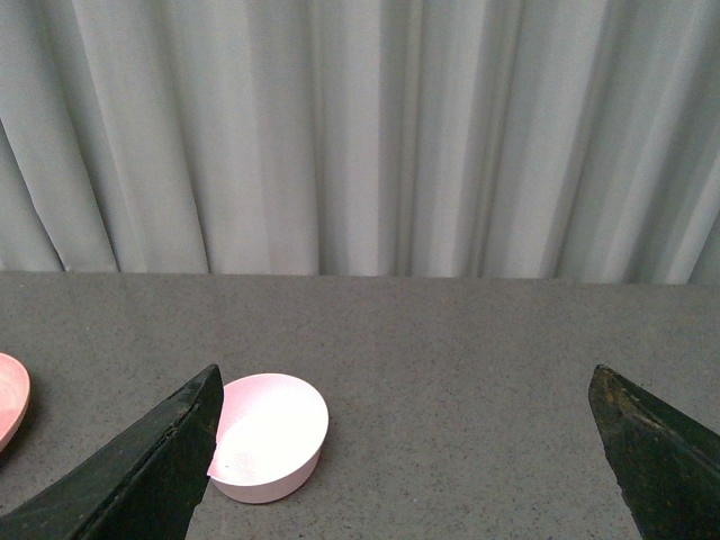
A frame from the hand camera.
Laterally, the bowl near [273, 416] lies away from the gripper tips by 10 cm left.
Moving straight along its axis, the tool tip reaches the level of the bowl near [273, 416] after 24 cm.
